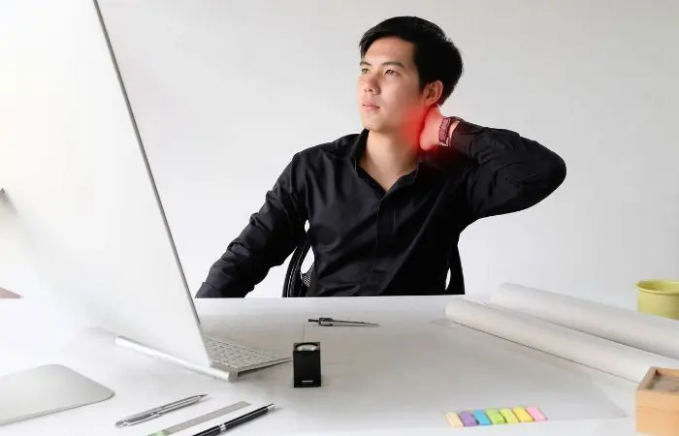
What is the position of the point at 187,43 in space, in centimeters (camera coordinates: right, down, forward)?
(-50, -57, 204)

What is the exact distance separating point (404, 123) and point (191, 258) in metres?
0.83

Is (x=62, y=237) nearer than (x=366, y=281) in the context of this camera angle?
Yes

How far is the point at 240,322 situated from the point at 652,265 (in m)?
1.65

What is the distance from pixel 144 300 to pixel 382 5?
1574 mm

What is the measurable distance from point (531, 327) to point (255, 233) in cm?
120

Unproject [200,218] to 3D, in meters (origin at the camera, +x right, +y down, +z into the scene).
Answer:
(-0.47, 0.00, 2.09)

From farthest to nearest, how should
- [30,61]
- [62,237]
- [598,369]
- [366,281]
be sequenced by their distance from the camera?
1. [366,281]
2. [598,369]
3. [62,237]
4. [30,61]

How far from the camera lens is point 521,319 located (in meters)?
1.03

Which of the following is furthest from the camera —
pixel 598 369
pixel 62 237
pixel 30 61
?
pixel 598 369

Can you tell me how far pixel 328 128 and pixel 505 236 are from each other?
70 centimetres

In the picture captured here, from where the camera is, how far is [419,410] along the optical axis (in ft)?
2.34

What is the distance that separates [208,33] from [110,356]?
137 centimetres

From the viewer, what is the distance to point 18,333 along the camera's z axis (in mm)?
1046

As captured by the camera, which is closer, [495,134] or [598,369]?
[598,369]

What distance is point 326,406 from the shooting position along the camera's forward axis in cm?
73

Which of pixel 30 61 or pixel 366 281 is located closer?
pixel 30 61

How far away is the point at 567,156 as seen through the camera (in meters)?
2.13

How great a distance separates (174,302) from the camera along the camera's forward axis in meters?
0.68

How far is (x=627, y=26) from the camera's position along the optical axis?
213 centimetres

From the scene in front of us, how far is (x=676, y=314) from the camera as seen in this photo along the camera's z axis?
1.30 m

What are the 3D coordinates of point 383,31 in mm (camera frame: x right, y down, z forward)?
(143, -603, 2006)

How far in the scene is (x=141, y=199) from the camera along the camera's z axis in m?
0.61
